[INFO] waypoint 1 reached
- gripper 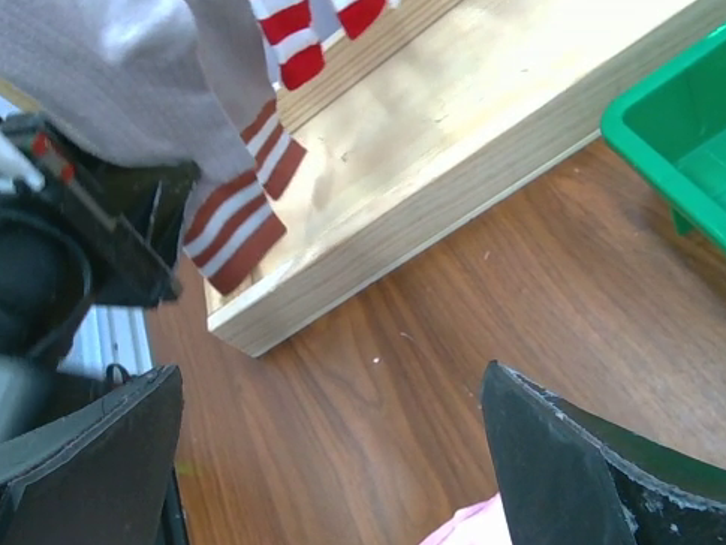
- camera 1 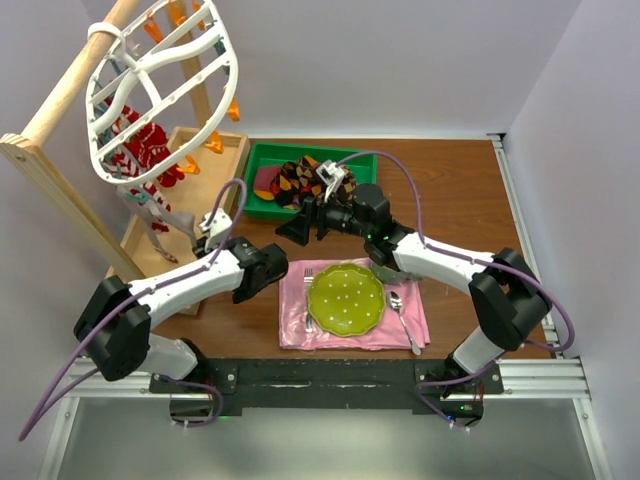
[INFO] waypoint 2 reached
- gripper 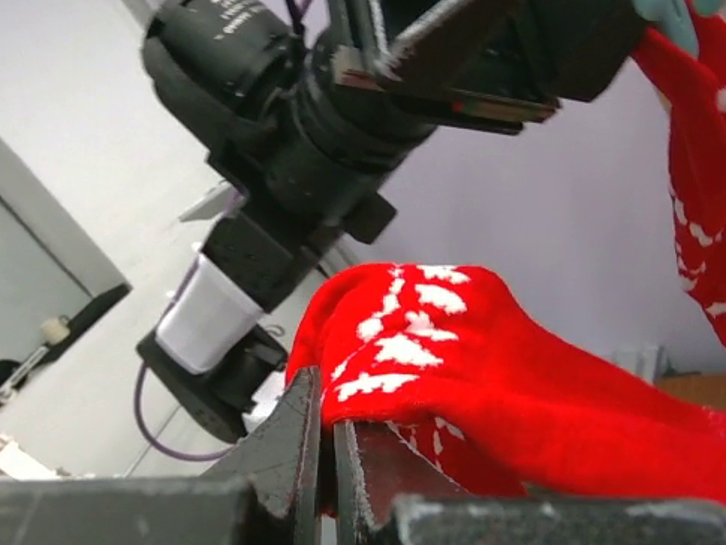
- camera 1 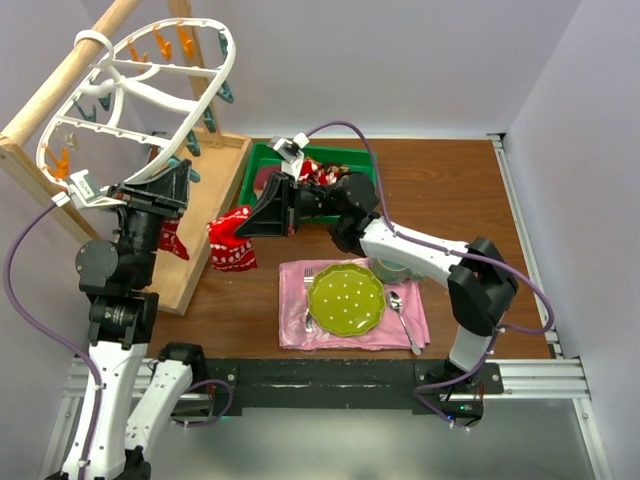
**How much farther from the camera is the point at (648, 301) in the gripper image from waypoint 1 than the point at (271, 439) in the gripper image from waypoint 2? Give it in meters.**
0.233 metres

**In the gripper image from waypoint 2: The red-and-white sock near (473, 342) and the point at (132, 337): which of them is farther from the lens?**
the point at (132, 337)

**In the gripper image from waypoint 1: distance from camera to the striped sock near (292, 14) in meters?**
0.393 metres

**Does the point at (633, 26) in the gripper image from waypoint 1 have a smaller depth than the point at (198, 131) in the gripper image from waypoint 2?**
no

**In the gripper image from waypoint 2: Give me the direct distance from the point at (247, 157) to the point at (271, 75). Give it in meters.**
0.045 metres

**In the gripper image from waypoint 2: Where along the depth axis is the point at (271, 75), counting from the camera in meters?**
0.255 metres

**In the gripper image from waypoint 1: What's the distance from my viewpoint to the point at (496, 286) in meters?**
0.383 metres

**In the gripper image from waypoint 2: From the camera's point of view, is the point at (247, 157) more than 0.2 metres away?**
yes

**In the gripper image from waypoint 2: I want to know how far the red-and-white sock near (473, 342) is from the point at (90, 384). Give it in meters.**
2.558 metres

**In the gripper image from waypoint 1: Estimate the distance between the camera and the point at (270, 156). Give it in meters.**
0.400 metres

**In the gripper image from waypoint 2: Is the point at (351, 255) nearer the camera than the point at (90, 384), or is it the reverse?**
the point at (351, 255)

